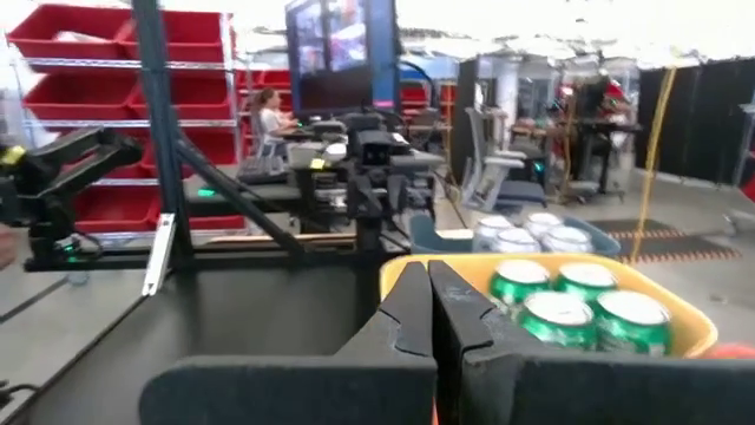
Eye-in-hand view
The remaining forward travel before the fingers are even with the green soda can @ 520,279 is 9.4 in.
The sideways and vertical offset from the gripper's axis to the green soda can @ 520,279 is 4.9 in to the right and 5.5 in down.
